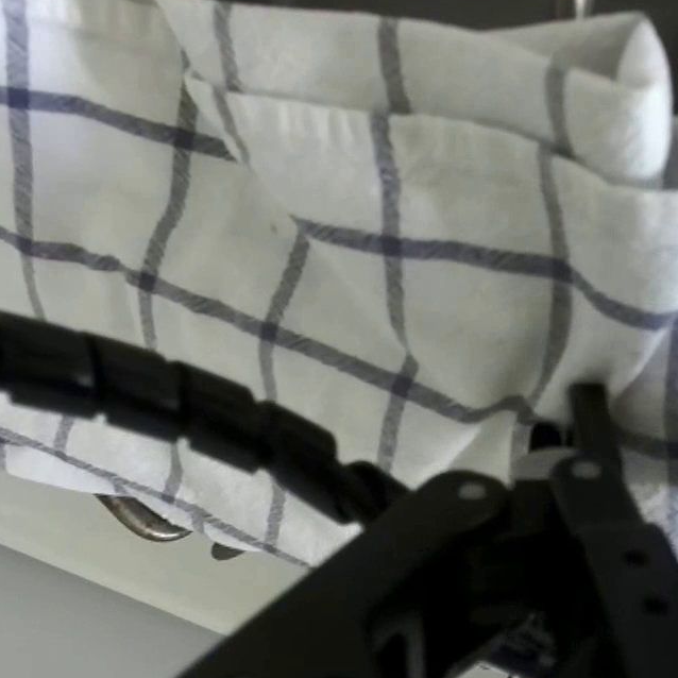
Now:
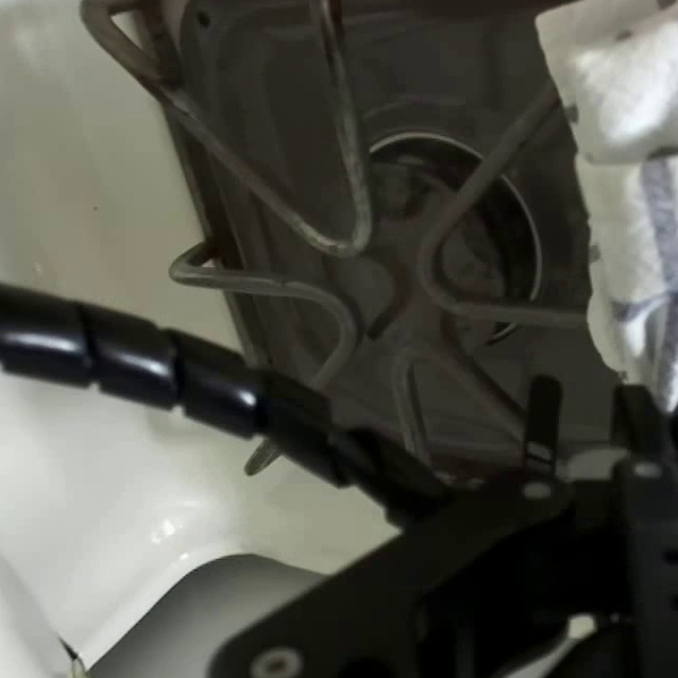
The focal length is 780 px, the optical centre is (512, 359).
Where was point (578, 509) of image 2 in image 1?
on the gripper
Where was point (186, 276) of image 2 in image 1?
out of view
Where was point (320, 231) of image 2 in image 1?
out of view
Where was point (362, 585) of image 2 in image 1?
on the gripper
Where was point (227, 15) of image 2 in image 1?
out of view
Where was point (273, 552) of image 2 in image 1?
out of view
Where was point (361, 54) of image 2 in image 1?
out of view
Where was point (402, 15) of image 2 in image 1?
out of view
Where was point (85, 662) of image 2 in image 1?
out of view
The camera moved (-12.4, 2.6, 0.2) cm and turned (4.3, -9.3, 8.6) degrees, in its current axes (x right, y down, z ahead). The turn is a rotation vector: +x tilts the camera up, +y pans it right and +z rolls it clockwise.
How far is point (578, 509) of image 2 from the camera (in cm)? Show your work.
Match in image 1: it moves with the camera, so can't triangulate
Estimated depth ≈ 12.4 cm
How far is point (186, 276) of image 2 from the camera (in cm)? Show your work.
Match in image 1: out of view, so can't triangulate
Estimated depth ≈ 31.2 cm
